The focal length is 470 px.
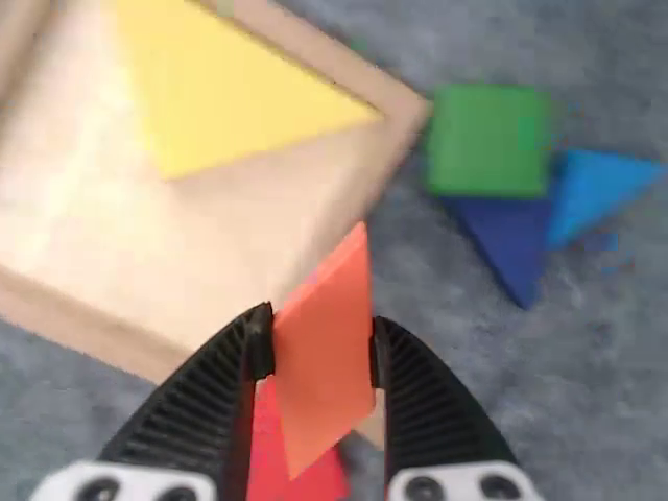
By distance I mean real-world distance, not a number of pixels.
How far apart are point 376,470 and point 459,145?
0.419 feet

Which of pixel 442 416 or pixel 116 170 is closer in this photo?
pixel 442 416

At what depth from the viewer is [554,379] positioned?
184 millimetres

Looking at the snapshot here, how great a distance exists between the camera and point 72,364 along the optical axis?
0.170m

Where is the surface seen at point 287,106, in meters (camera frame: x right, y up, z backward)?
(-0.013, 0.043, -0.146)

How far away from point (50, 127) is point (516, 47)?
151mm

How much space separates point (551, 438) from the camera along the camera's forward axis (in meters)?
0.189

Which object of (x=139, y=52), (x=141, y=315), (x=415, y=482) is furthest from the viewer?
(x=141, y=315)

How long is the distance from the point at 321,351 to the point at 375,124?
73mm

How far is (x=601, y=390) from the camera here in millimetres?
186

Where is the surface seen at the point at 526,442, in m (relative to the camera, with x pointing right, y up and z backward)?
(0.078, -0.078, -0.189)

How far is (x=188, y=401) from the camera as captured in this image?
0.298 ft

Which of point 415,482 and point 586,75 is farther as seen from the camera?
point 586,75

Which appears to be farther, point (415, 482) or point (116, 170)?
point (116, 170)

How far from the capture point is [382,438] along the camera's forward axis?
18.3cm

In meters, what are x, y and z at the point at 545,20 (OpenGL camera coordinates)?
(0.070, 0.073, -0.155)

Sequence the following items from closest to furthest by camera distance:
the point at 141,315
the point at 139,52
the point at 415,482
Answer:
the point at 415,482 → the point at 139,52 → the point at 141,315

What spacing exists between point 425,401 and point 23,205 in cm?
14.0

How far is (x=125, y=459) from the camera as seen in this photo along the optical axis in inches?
3.09

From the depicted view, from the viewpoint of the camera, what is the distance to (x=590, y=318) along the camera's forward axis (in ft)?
0.588

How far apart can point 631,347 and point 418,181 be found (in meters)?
0.107

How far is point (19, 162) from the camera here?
5.94 inches

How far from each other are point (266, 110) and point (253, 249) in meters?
0.047
